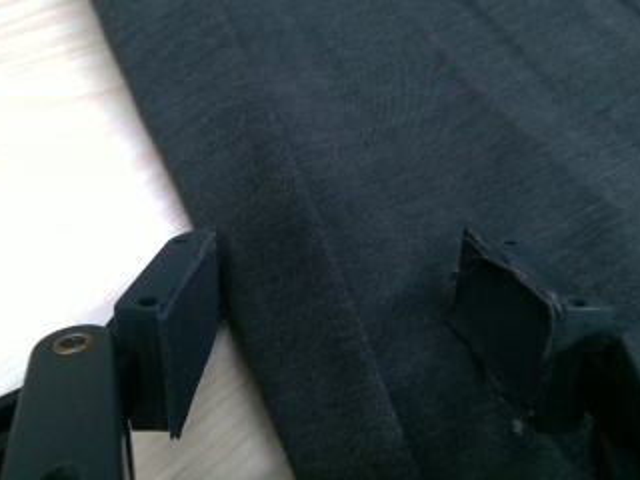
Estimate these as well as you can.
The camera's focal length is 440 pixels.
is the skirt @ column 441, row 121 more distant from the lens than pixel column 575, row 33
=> nope
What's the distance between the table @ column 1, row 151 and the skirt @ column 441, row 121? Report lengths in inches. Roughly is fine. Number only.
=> 5
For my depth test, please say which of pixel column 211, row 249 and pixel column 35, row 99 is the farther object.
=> pixel column 35, row 99
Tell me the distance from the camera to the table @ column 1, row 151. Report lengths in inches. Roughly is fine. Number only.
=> 5
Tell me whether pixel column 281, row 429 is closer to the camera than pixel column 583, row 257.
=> yep
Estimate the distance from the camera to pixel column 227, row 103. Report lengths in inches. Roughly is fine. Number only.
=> 5
